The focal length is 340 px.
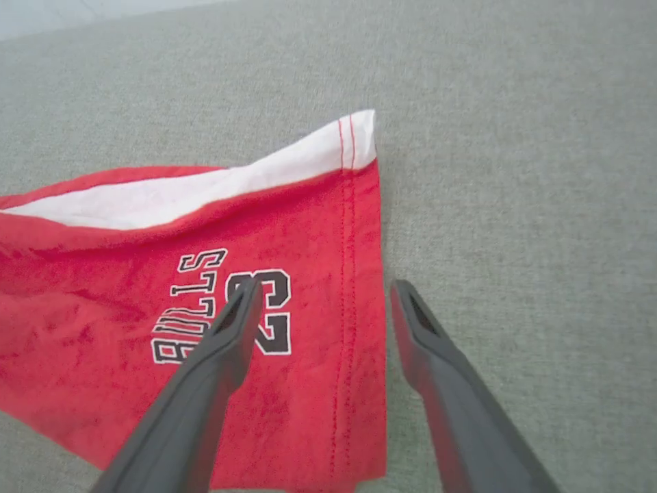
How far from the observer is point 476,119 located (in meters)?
0.19

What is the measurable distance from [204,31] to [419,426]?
334 mm

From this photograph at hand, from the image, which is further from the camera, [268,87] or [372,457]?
[268,87]

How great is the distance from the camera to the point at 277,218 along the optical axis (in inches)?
6.73

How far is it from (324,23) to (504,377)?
272 millimetres

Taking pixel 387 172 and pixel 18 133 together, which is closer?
pixel 387 172

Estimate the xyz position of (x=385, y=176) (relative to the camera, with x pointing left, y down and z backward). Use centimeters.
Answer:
(-3.0, -3.7, -18.2)

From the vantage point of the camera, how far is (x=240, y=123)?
21.8cm

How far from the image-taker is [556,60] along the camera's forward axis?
0.691 ft

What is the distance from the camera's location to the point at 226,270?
0.530 feet

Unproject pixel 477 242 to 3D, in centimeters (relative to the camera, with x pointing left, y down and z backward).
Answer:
(-6.9, -0.2, -15.7)

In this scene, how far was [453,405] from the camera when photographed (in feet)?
0.23

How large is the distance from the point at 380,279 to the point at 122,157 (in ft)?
0.61

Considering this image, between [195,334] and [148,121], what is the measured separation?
6.52 inches

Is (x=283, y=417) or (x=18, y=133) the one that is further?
(x=18, y=133)

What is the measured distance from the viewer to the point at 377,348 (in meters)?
0.14

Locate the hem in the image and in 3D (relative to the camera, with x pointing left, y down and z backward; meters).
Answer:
(364, 285), at (-0.016, 0.017, -0.148)

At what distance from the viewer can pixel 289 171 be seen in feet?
0.54
